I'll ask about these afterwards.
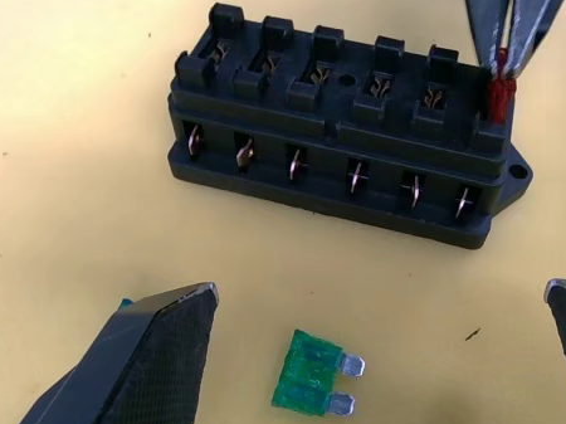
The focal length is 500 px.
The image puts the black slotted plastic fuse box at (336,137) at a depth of 13 cm.
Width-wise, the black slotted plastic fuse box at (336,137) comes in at 5 cm.
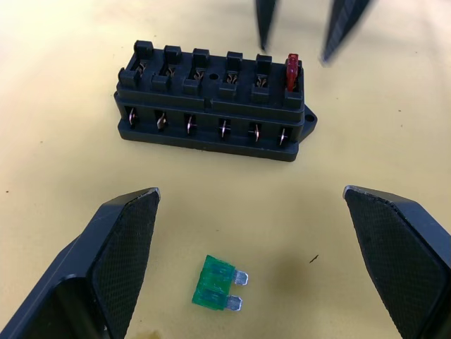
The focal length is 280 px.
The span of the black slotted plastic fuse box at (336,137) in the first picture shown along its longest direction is 10 cm.
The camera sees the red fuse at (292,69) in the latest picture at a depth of 13 cm.
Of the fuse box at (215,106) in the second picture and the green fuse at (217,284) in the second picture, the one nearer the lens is the green fuse.
